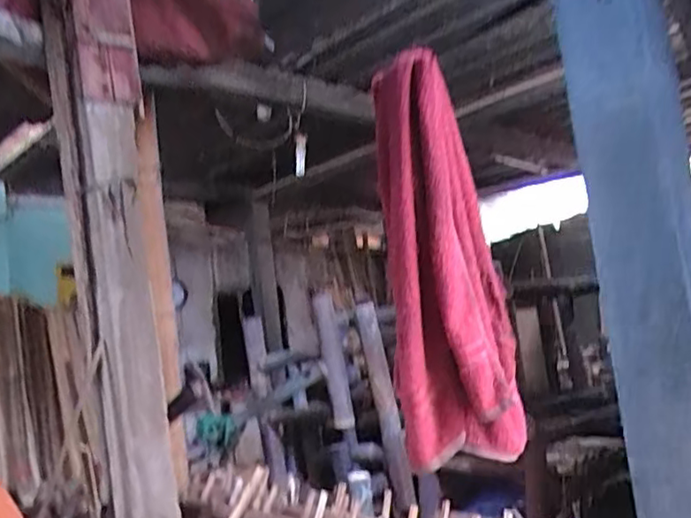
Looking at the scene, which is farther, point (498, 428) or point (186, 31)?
point (186, 31)

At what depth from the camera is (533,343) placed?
284.4 cm

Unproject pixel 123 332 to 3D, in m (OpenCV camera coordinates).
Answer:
(-0.702, 0.233, 2.086)

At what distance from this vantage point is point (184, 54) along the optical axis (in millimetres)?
2194

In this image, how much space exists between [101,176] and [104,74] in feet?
0.98

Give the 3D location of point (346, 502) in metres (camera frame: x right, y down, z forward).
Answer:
(0.003, 0.623, 1.691)

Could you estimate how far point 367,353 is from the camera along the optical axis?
2670 millimetres

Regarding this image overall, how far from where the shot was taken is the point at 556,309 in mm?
2843

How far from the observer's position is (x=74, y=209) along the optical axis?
2.06m

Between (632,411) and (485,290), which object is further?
(632,411)

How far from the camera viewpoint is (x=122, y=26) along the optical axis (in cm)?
194.4

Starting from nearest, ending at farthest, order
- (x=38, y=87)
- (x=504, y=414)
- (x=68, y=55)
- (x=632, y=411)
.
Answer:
(x=504, y=414), (x=632, y=411), (x=68, y=55), (x=38, y=87)

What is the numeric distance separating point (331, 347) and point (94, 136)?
121.1 cm

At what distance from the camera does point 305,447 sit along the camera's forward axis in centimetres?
274.6

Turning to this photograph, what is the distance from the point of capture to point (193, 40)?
83.58 inches

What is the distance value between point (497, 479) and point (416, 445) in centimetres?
174.5

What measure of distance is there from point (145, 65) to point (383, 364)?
56.54 inches

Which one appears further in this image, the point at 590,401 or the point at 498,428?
the point at 590,401

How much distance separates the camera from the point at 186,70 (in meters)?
2.29

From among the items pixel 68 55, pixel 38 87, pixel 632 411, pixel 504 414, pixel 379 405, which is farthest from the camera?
pixel 379 405

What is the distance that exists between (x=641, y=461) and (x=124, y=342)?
150.8cm

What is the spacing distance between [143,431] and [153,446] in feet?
0.20

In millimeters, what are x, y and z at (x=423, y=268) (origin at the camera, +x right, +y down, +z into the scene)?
(101, 12, 855)
